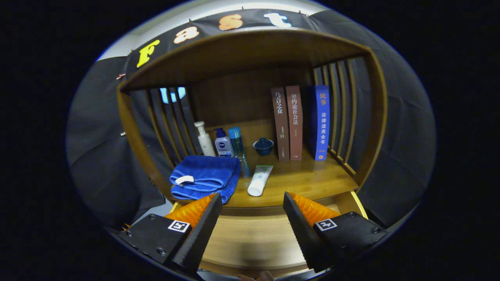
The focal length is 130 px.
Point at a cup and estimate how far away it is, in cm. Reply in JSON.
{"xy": [263, 146], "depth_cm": 44.1}
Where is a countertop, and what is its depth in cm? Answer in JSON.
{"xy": [308, 178], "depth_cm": 31.6}
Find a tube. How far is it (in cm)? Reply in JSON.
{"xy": [259, 180], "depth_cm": 30.5}
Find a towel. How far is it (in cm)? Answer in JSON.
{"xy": [204, 178], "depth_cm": 29.2}
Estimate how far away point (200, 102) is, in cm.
48.9
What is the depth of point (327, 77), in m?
0.31
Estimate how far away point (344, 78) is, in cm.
23.2
